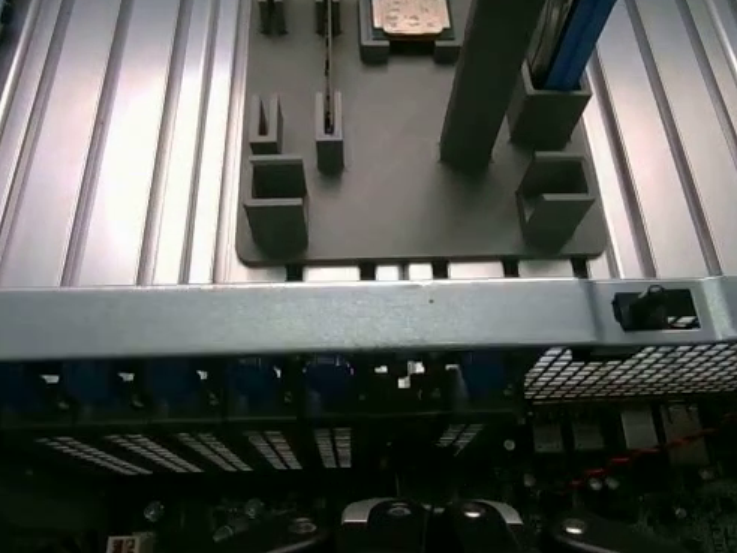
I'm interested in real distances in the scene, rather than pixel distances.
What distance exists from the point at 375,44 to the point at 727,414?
28.7 cm

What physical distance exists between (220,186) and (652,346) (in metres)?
0.267

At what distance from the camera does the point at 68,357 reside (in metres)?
0.126

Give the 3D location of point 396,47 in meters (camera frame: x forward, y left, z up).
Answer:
(0.384, -0.018, 0.150)

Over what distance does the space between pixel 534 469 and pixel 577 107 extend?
204 mm

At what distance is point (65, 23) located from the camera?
39.9 centimetres

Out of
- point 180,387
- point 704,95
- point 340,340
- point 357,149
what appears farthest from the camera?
point 704,95

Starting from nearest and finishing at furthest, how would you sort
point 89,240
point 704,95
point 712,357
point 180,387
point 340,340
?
point 340,340 → point 180,387 → point 712,357 → point 89,240 → point 704,95

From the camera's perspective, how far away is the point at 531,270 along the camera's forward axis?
0.327m

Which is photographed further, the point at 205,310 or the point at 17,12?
the point at 17,12

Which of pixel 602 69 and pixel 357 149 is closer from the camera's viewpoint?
pixel 357 149

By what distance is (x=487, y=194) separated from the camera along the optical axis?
0.343 meters

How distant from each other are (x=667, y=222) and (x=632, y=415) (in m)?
0.150

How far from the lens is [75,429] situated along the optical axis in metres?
0.165

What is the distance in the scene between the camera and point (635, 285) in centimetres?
13.6

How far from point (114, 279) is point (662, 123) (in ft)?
1.140

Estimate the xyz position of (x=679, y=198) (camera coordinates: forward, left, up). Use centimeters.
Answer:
(34.9, -18.9, 4.7)

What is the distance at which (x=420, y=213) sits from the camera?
1.104 ft

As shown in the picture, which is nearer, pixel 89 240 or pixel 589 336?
pixel 589 336

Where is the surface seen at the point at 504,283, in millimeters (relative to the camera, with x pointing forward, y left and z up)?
(134, -31, -2)

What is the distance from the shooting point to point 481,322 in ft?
0.425

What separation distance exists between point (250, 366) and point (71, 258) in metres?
0.218

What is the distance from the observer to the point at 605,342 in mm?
129
